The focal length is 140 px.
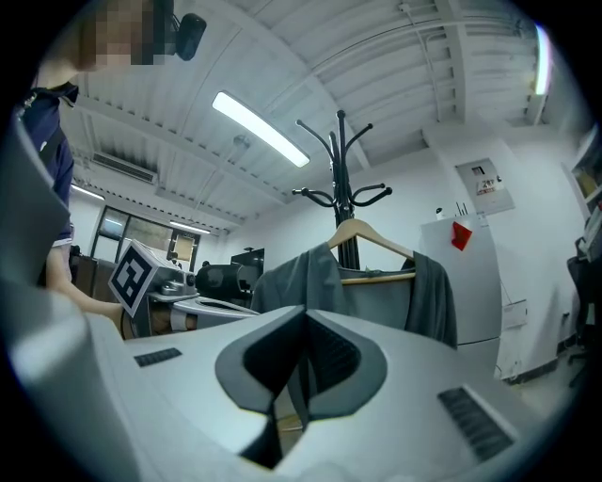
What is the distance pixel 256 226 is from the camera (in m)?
3.38

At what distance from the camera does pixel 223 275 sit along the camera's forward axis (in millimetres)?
668

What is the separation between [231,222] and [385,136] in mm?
3857

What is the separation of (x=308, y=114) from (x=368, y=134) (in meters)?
0.78

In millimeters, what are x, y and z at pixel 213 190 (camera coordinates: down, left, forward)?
(-1010, 1837, 2592)

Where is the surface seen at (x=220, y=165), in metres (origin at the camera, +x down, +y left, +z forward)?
(-1.105, 1.218, 1.805)

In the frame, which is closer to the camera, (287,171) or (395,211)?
(395,211)

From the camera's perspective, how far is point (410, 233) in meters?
1.27

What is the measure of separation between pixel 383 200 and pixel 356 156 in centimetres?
76.7

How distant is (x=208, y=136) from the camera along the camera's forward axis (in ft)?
4.74

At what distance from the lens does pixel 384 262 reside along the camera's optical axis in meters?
1.39

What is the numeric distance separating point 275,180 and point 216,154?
1.04 metres

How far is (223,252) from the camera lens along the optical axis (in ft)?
13.84

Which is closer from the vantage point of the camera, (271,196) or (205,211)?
(271,196)

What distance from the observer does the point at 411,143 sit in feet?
4.68

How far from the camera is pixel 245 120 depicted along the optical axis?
100.1cm

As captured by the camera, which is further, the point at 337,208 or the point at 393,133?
the point at 393,133
